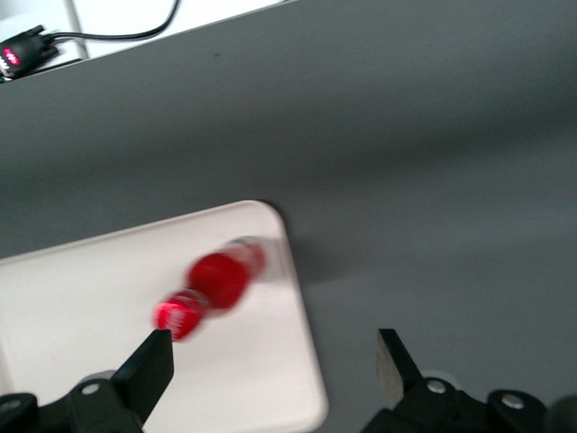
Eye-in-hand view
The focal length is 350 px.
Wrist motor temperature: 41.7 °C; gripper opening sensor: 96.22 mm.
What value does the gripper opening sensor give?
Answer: The gripper opening sensor gives 96.22 mm.
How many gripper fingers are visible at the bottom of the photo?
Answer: Two gripper fingers are visible.
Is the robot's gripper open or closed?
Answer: The gripper is open.
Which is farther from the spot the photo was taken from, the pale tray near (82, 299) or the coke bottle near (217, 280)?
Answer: The pale tray is the farther one.
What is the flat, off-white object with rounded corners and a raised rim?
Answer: It is a tray.
